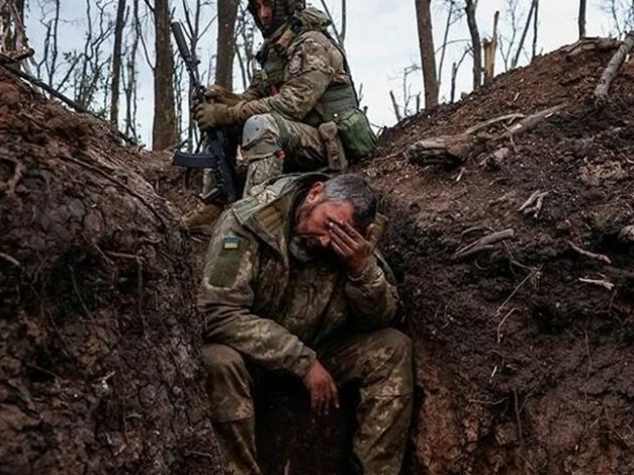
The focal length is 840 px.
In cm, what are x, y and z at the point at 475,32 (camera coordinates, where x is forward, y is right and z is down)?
(1562, 293, -379)

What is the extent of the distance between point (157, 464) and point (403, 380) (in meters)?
1.74

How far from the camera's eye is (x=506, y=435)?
13.9ft

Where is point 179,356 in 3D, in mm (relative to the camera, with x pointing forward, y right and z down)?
(3383, -553, 478)

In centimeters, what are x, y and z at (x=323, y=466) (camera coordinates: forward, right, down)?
(452, 3, 123)

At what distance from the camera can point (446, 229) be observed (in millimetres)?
4883

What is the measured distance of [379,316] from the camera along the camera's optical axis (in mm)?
4412

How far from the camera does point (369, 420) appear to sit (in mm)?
4333

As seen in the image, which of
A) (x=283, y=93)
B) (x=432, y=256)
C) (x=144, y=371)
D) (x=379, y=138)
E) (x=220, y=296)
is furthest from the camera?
(x=379, y=138)

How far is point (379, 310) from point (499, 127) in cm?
219

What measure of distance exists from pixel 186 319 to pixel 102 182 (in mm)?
696

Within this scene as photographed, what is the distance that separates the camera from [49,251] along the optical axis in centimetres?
277

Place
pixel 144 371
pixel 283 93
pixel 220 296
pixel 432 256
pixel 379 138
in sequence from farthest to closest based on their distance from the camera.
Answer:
1. pixel 379 138
2. pixel 283 93
3. pixel 432 256
4. pixel 220 296
5. pixel 144 371

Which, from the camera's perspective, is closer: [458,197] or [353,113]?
[458,197]

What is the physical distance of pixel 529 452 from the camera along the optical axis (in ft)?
13.6

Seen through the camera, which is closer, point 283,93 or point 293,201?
point 293,201

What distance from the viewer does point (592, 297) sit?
4314mm

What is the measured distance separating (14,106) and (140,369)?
3.58 feet

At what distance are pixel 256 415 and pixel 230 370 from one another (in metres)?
0.66

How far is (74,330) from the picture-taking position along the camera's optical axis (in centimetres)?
287

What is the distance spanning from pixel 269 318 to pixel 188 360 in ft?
2.79

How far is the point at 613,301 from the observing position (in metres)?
4.26

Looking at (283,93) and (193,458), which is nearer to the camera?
(193,458)
